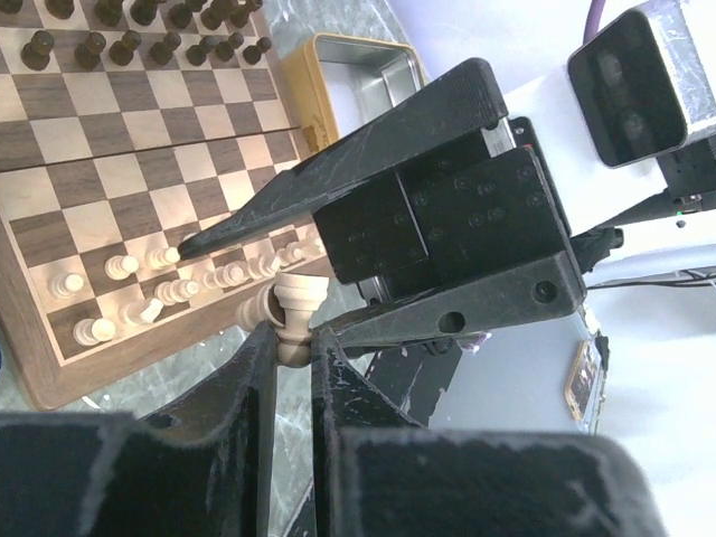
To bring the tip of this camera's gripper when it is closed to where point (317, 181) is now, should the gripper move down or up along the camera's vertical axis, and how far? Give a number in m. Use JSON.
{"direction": "up", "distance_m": 0.049}

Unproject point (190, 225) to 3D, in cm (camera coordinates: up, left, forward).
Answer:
(3.3, 12.7, 35.6)

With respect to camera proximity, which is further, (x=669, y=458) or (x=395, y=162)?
(x=669, y=458)

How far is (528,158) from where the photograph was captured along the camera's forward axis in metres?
0.169

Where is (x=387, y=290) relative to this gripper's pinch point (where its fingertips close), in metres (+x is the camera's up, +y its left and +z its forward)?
(0.009, -0.031, 0.057)

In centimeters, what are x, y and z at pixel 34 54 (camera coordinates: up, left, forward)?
(13.4, 20.2, 28.3)

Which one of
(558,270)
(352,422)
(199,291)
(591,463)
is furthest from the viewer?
(199,291)

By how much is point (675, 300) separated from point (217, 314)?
0.910 metres

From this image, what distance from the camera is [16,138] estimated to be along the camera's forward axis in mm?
276

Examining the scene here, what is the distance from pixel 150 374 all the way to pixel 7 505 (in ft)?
1.128

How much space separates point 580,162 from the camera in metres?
0.180

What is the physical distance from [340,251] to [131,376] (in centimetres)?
21.2

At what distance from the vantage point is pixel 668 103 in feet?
0.475

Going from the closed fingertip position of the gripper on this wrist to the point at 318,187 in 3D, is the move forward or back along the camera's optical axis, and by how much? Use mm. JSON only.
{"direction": "forward", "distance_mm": 21}

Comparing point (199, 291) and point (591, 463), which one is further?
point (199, 291)

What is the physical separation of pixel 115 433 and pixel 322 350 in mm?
81

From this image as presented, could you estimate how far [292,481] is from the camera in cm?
4.8

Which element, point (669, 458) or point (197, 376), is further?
point (669, 458)

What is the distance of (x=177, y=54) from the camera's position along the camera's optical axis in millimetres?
370

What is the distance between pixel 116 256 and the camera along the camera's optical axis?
30.5cm

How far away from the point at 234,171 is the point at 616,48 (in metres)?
0.301

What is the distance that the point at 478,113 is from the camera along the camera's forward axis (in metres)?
0.164

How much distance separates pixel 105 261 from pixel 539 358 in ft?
2.291

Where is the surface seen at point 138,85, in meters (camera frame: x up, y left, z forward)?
(0.134, 0.161, 0.341)

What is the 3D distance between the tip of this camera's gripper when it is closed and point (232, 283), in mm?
235

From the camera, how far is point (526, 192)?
17.2 cm

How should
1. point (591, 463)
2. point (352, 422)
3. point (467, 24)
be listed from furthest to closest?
point (467, 24), point (352, 422), point (591, 463)
